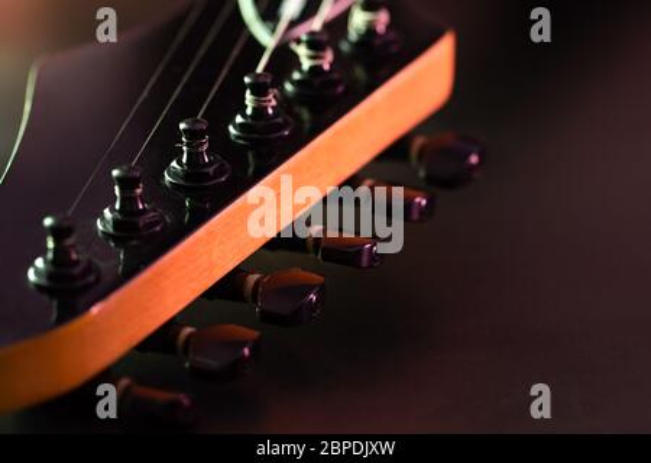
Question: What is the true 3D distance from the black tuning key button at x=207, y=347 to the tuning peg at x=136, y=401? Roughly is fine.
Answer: 2 centimeters

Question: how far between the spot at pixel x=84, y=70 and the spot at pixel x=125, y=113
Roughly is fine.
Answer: 4 centimeters

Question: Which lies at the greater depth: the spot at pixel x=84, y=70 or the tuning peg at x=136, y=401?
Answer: the spot at pixel x=84, y=70

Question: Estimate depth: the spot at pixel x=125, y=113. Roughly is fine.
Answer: 52 centimeters

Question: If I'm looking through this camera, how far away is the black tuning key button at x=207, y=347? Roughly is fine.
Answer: 45 centimeters

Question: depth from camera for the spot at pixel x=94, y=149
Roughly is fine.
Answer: 50 centimeters

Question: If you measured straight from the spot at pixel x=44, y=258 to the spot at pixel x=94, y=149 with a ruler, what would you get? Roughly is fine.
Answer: 6 centimeters

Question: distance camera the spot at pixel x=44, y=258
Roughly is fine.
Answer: 45 centimeters

